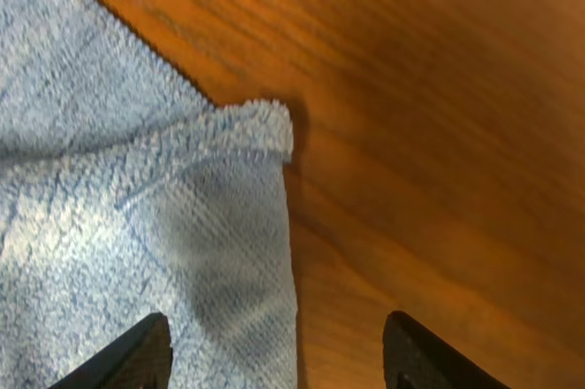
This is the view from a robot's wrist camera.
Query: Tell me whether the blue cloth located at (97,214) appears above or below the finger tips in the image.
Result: above
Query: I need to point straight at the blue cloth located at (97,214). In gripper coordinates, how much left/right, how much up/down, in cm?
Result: 5.3 cm to the left, 2.2 cm up
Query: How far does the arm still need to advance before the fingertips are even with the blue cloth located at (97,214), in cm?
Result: 2.9 cm
